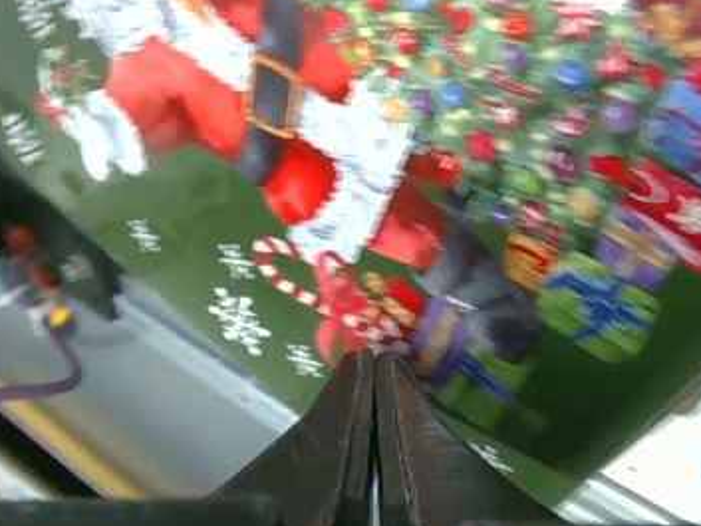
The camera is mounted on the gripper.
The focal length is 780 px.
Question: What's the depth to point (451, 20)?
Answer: 10.2 centimetres

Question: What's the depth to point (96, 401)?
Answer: 52.1 centimetres

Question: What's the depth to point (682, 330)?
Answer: 10.5 centimetres

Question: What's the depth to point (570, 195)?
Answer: 10.5 centimetres

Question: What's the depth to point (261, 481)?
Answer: 8.5 centimetres

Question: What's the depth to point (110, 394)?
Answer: 49.4 centimetres

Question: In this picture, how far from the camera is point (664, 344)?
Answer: 10.9 centimetres

